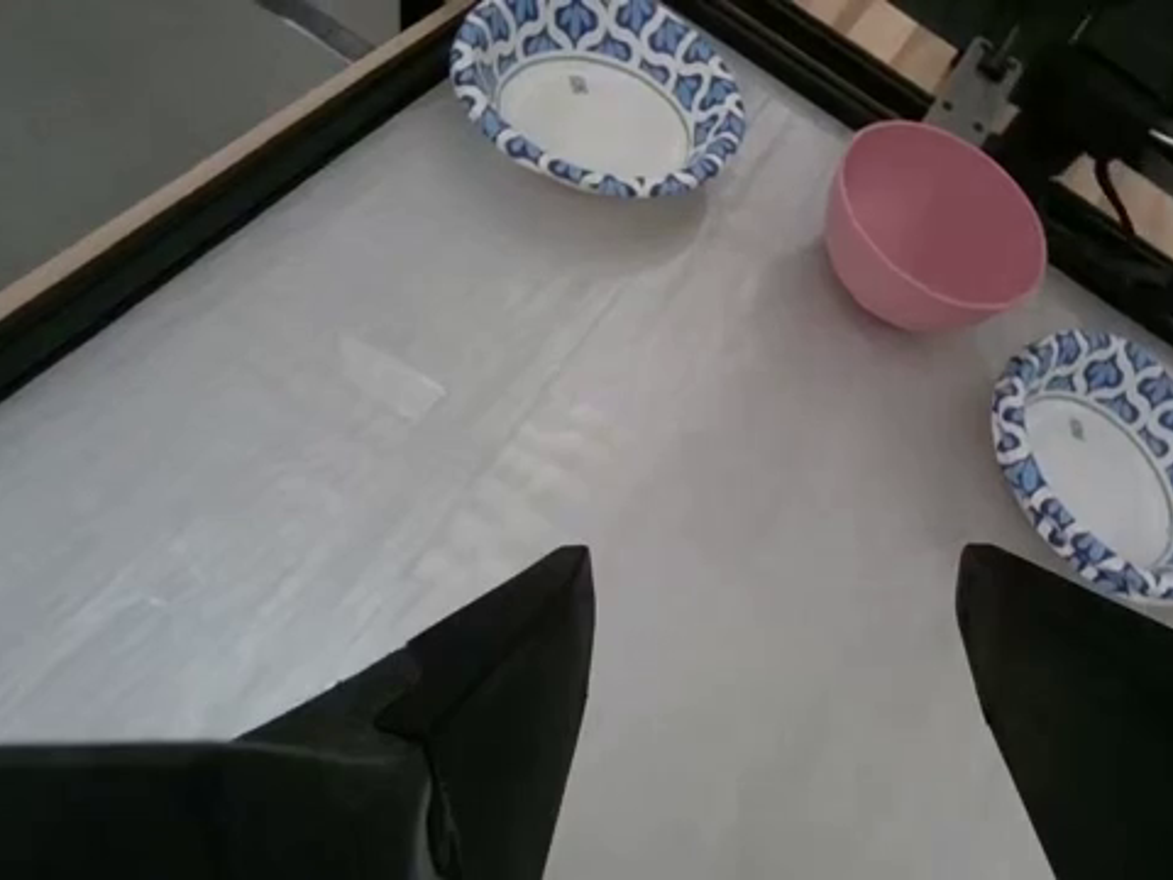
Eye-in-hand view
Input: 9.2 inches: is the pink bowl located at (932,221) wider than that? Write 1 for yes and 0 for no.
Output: 0
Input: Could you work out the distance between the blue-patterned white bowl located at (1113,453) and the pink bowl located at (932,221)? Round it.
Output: 8 inches
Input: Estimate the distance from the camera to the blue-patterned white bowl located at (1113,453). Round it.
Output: 21 inches
